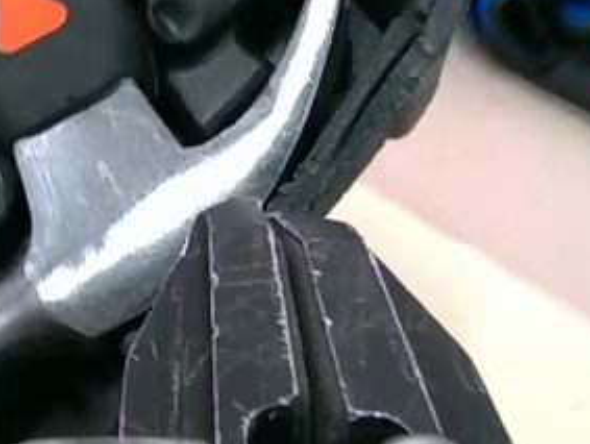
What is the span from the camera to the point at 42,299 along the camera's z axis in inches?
4.75

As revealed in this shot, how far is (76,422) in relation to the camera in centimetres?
13.2

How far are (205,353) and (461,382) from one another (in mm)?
22

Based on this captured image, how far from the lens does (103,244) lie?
0.121 m

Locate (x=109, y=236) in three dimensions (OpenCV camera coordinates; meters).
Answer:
(-0.028, 0.002, 0.121)

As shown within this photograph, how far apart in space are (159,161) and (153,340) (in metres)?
0.053

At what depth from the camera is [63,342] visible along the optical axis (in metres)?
0.123

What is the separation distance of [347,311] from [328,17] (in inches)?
2.52

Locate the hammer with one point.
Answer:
[76, 230]

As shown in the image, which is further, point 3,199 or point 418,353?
point 3,199

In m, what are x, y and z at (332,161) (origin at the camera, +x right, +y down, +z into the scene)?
(0.006, -0.009, 0.127)

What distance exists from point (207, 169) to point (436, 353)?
0.058 metres

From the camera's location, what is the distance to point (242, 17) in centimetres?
13.6

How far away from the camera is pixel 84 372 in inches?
5.10

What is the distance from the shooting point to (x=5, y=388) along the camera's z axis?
12.9 cm

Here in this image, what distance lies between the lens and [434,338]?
3.02 inches
